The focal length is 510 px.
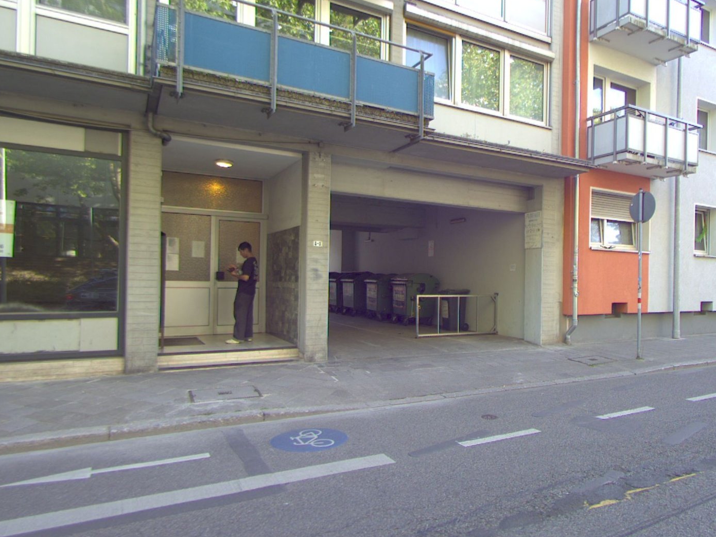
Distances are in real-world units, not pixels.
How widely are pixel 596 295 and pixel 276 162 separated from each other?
7561 mm

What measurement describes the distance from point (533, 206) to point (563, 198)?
709 mm

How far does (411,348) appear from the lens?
9.47 metres

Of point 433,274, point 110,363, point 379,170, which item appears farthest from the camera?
point 433,274

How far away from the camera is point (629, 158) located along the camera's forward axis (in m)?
10.4

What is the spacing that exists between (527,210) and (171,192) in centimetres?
735

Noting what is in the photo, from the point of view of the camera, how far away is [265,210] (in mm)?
10796

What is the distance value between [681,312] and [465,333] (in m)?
6.40

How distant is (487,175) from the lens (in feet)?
33.4

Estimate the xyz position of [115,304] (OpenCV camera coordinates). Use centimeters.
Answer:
(-337, 49, 755)

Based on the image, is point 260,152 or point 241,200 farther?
point 241,200

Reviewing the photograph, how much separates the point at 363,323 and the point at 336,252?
7.14 m

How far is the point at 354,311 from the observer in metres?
17.4

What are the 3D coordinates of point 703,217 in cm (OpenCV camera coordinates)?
(984, -140, 1343)

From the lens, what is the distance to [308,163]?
8.52 m

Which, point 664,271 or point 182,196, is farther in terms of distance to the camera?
point 664,271

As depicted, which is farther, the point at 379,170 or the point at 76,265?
the point at 76,265

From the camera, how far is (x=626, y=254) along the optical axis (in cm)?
1152

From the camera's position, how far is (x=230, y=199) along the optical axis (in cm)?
1049

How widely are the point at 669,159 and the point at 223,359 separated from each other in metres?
10.6

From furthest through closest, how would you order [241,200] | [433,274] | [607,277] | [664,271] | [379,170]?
[433,274] > [664,271] > [607,277] > [241,200] > [379,170]

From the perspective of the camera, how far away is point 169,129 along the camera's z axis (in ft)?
25.3

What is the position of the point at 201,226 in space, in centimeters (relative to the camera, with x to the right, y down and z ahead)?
(-301, -77, 1028)
